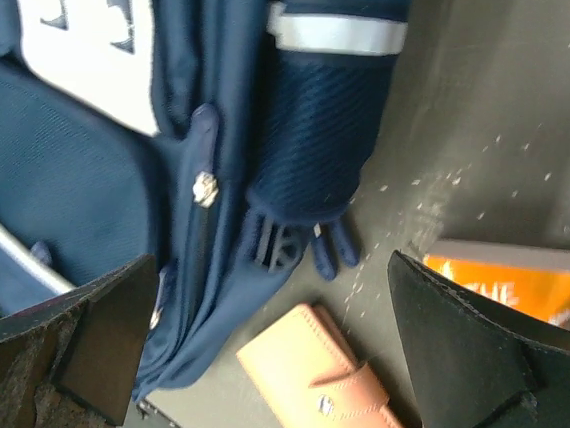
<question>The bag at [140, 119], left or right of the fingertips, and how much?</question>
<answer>2.5 in left.</answer>
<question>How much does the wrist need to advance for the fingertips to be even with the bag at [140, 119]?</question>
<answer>2.7 in.</answer>
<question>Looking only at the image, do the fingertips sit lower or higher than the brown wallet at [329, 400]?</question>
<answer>Higher.</answer>
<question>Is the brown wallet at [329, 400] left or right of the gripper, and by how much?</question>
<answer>1.1 in right.</answer>
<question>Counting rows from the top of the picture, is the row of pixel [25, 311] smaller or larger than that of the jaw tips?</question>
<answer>Larger.</answer>
